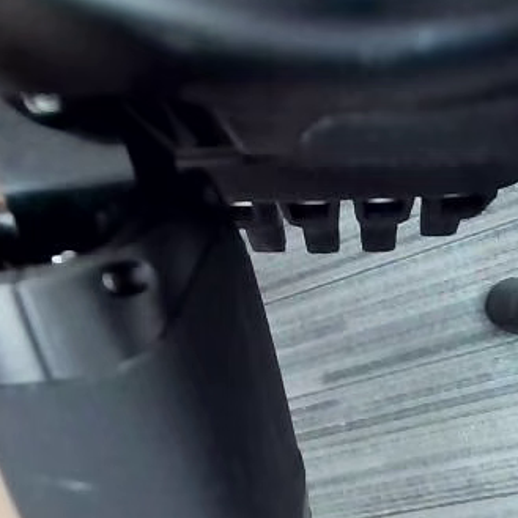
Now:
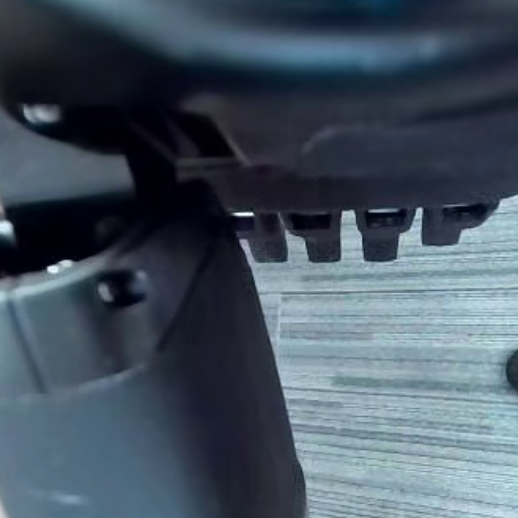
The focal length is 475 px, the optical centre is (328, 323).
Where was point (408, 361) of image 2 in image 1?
[390, 337]
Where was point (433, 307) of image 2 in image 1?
[398, 277]
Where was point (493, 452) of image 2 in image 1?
[498, 397]
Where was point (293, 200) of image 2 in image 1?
on the gripper
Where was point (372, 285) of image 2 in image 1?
[332, 275]
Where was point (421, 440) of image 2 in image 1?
[426, 408]
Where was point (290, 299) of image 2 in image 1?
hidden
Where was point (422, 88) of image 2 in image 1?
on the gripper
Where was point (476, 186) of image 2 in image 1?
on the gripper
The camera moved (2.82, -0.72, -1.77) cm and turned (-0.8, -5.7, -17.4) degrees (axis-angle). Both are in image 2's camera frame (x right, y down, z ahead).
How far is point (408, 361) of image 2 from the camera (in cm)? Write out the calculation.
Same point in image 1: (390, 337)
Lens distortion: small
Without the rotation = (390, 337) rotated by (0.8, 5.7, 17.4) degrees = (432, 356)
Disparity in x = 432 - 408 = 24 px
Pixels from centre = 432 - 328 = 104 px
Depth = (focal length * move right - pixels from centre * move ahead) / disparity = (475 * 2.82 - 104 * (-1.77)) / 24 = (1339.5 - (-184.08)) / 24 = 1523.58 / 24 = 63.5 cm
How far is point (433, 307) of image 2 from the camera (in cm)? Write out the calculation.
Same point in image 1: (398, 277)
Lens distortion: small
Without the rotation = (398, 277) rotated by (0.8, 5.7, 17.4) degrees = (458, 300)
Disparity in x = 458 - 433 = 25 px
Pixels from centre = 458 - 328 = 130 px
Depth = (focal length * move right - pixels from centre * move ahead) / disparity = (475 * 2.82 - 130 * (-1.77)) / 25 = (1339.5 - (-230.1)) / 25 = 1569.6 / 25 = 62.8 cm
